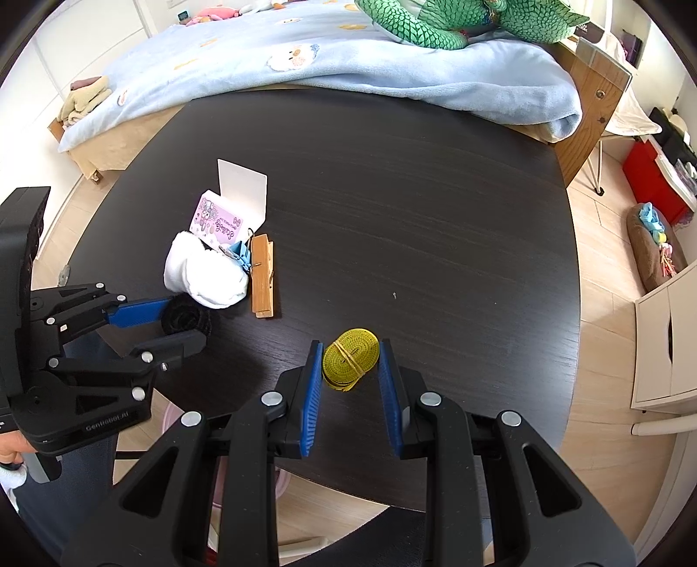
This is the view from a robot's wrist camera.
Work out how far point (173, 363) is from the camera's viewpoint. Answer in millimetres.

Maybe 127mm.

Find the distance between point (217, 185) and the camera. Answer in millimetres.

233mm or so.

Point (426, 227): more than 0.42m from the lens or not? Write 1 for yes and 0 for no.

0

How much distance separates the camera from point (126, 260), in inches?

Estimated at 8.2in.

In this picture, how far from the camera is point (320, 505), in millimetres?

409mm, roughly.

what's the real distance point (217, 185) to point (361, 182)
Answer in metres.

That's roughly 0.143m.

